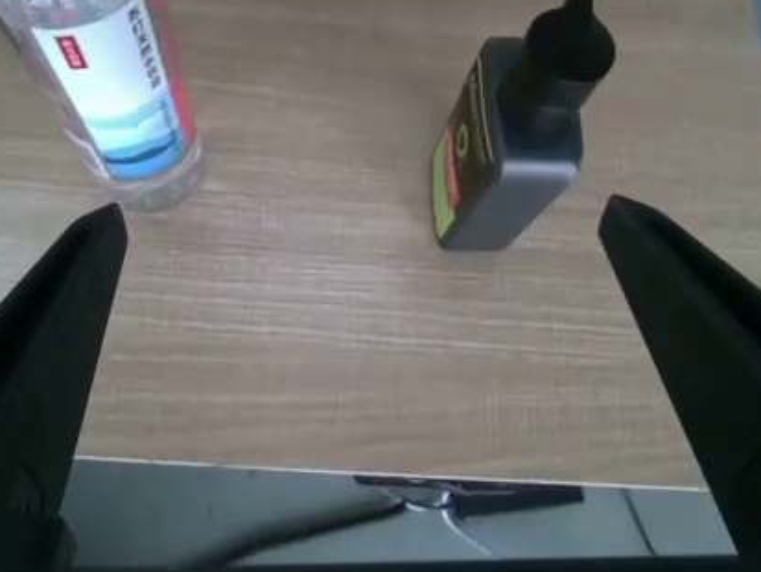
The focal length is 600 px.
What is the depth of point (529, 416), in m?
0.293
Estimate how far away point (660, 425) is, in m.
0.295
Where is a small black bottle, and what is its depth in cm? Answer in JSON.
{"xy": [509, 154], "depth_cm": 22.5}
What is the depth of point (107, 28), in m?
0.179
